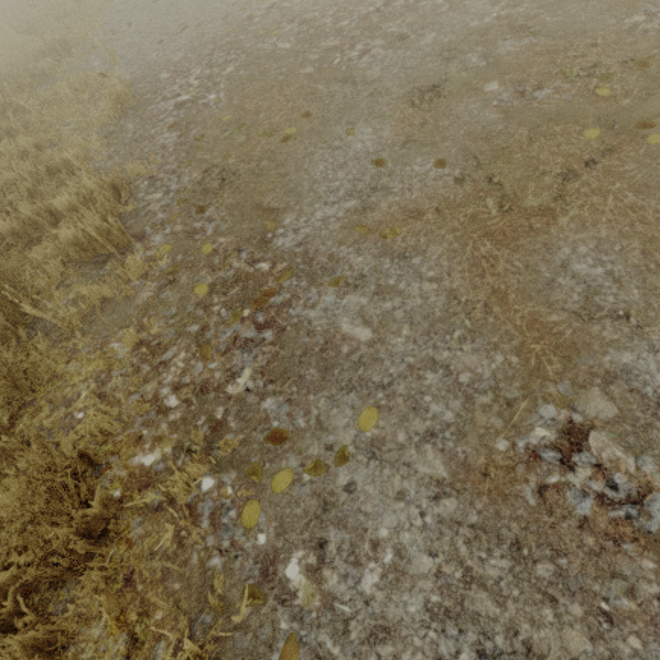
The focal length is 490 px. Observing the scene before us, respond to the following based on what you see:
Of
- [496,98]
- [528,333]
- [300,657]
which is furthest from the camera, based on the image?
[496,98]

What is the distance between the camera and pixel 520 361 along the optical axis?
8.86 ft

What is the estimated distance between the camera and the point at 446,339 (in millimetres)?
2934

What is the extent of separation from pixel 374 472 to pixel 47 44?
33.6 feet

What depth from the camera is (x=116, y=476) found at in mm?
3147

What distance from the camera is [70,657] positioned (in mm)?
2609

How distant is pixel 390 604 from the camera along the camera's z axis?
226 cm

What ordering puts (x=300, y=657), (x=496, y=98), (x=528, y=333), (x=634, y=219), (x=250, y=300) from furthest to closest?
(x=496, y=98) > (x=250, y=300) > (x=634, y=219) > (x=528, y=333) > (x=300, y=657)

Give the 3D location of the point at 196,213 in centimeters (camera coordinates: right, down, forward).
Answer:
(-122, -110, 455)

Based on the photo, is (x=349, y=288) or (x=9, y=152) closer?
(x=349, y=288)

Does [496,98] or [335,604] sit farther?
[496,98]

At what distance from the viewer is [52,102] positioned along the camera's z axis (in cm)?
740

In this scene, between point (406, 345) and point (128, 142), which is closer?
point (406, 345)

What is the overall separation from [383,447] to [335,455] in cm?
27

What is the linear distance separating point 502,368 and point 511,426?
345 millimetres

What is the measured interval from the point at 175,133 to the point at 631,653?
19.8 ft

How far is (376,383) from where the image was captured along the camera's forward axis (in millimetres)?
2919

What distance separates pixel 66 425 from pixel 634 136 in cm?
459

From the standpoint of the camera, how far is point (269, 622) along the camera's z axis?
2.39 meters

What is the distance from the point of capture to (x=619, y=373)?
8.14 feet

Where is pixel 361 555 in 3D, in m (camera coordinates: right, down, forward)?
(0.16, 1.07, 2.41)

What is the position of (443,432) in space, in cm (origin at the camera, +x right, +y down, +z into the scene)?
(61, 54, 262)

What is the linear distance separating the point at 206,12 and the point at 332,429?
8339 mm
